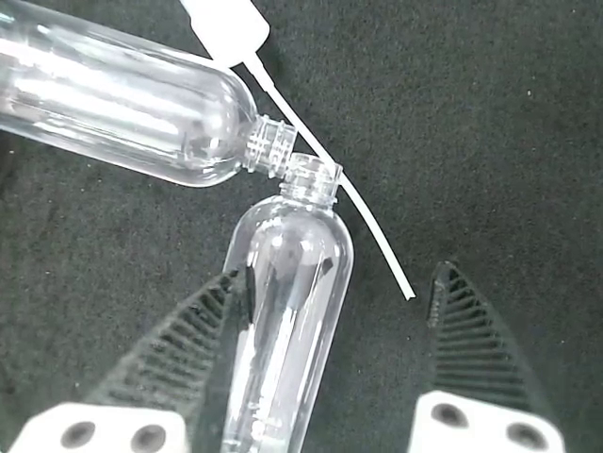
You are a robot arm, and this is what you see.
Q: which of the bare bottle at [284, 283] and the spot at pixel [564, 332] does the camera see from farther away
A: Looks like the spot at pixel [564, 332].
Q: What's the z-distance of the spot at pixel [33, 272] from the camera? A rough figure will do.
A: The depth is 0.17 m.
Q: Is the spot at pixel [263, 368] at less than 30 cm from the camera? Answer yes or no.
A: Yes
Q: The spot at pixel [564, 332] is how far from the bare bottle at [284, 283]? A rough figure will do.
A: Looks like 0.12 m.
